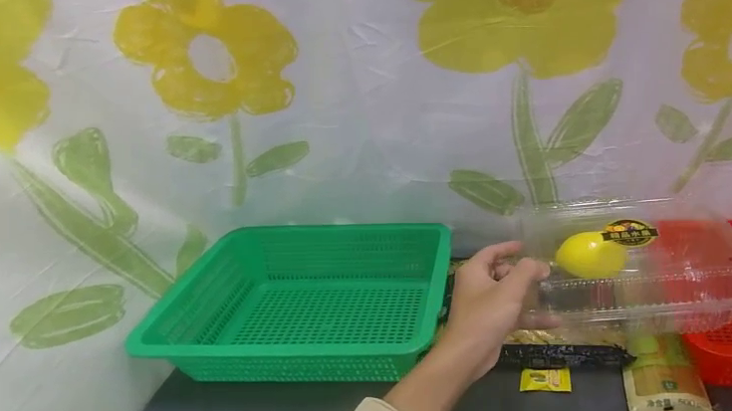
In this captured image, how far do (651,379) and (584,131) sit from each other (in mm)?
340

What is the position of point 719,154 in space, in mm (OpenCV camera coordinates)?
(470, -75, 562)

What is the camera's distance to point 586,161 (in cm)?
60.4

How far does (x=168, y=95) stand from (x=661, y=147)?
608 millimetres

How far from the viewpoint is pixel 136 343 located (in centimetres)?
63.8

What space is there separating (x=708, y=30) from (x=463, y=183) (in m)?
0.37

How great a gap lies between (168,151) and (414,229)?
1.104 ft

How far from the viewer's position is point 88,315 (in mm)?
602

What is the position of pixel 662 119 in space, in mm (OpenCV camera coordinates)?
(372, -121, 545)

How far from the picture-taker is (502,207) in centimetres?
68.8

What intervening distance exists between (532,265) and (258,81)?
404 millimetres

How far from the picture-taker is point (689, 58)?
492 millimetres

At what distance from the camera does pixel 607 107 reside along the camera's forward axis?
54.9 centimetres

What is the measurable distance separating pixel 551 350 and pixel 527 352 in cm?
2.9

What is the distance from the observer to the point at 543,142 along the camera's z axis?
1.937 feet

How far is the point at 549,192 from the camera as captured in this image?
650mm

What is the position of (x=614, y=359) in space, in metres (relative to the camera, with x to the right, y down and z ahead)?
(0.293, 0.207, 0.536)

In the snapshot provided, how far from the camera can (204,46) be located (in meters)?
0.59
